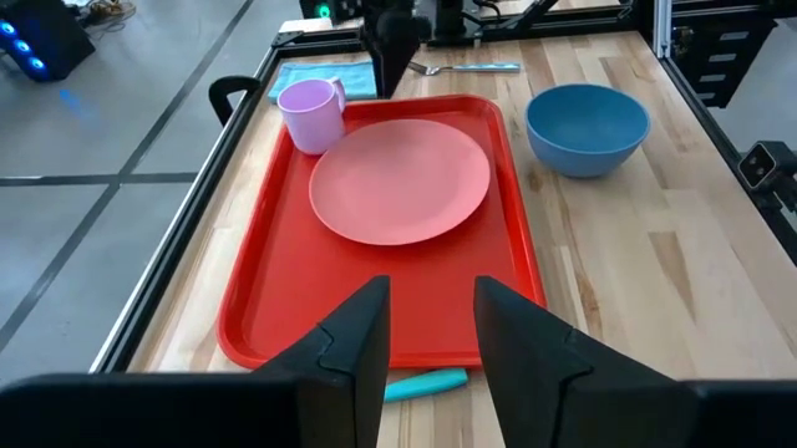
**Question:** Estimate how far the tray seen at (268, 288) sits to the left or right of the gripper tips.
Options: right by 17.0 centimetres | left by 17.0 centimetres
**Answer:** left by 17.0 centimetres

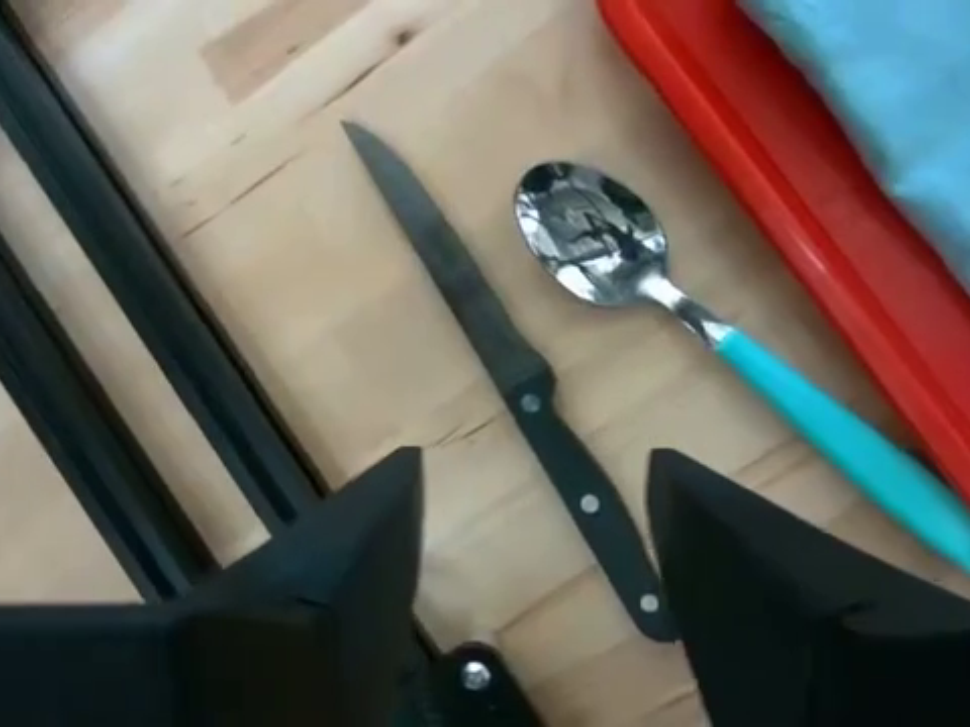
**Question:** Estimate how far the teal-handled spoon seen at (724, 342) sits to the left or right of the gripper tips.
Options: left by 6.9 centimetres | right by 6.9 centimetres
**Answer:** right by 6.9 centimetres

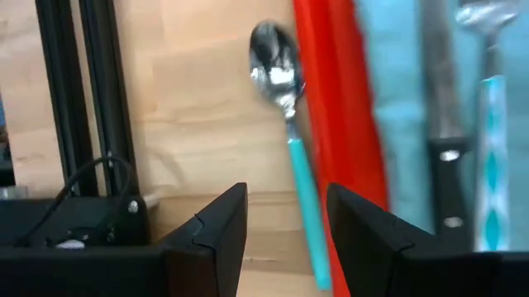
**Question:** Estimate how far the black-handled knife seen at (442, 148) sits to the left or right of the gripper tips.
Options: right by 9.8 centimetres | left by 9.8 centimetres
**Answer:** right by 9.8 centimetres

